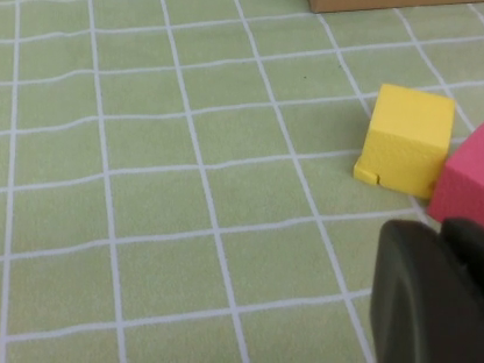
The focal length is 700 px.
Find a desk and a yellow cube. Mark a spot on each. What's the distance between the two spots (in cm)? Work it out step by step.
Desk: at (79, 155), depth ≈ 38.1 cm
Yellow cube: at (406, 137), depth ≈ 33.7 cm
Difference across the image ≈ 16.2 cm
Depth difference = 38.1 - 33.7 = 4.4 cm
Straight-line distance = sqrt(difference across the image^2 + depth difference^2) = sqrt(16.2^2 + 4.4^2) = 16.8 cm
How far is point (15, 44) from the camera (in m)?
0.457
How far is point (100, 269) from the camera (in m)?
0.327
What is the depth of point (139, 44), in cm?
45.4
